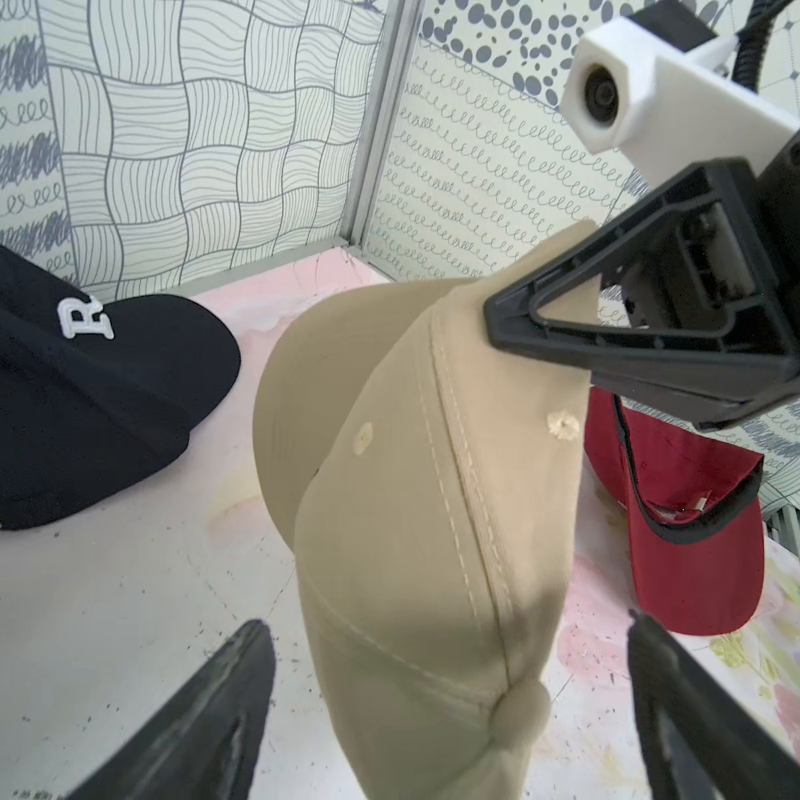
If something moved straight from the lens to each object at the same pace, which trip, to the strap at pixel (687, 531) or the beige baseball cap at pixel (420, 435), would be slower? the strap
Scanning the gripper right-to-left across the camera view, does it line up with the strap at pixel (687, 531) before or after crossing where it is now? before
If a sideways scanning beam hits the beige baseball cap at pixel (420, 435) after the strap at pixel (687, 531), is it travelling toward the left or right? left
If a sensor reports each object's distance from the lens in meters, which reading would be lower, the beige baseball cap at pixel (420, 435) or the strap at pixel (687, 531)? the beige baseball cap
